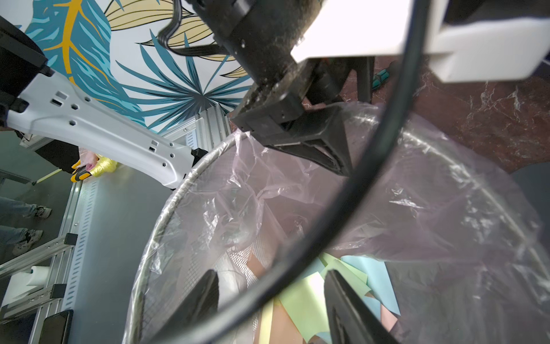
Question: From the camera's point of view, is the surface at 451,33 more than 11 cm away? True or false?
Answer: false

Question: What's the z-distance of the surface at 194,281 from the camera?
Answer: 17.2 cm

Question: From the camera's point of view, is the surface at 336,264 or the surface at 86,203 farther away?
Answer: the surface at 86,203

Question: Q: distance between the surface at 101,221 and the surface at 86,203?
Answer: 12.0 cm

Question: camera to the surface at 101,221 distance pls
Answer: 57.0 cm

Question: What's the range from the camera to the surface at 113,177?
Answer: 64.0 cm

